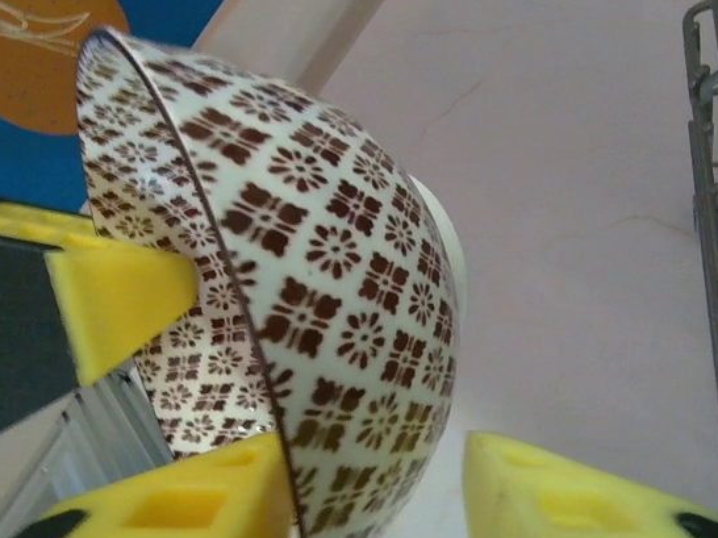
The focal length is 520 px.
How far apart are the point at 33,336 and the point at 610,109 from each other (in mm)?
432

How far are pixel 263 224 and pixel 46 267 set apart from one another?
0.252 feet

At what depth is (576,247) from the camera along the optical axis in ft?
1.275

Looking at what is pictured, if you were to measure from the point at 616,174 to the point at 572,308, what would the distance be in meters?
0.112

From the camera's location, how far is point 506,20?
1.680 feet

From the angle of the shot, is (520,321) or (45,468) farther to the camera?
(45,468)

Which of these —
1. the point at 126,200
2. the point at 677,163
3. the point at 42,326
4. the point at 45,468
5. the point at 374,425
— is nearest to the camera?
the point at 374,425

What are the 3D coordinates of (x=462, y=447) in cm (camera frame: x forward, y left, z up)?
(38.1, -7.7, -13.3)

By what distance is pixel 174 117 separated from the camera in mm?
73

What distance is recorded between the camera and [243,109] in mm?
84

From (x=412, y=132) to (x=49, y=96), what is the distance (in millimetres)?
359

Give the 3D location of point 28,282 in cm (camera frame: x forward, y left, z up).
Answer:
(12.1, 7.7, -0.3)

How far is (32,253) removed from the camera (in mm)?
120

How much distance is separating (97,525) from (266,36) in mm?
655

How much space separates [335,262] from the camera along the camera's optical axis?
8.1 cm

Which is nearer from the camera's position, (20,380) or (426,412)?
(426,412)

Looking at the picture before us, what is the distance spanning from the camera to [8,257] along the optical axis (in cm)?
11.9

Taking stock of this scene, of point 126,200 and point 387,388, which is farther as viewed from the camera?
point 126,200

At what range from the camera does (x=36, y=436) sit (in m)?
0.665

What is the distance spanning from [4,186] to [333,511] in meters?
0.572

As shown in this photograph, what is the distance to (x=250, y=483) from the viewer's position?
7.1 centimetres

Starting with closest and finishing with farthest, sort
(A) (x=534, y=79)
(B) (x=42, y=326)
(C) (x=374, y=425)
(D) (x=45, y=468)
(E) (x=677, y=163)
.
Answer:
1. (C) (x=374, y=425)
2. (B) (x=42, y=326)
3. (E) (x=677, y=163)
4. (A) (x=534, y=79)
5. (D) (x=45, y=468)

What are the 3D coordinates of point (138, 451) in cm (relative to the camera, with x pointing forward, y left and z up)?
(56.8, 24.1, -20.0)
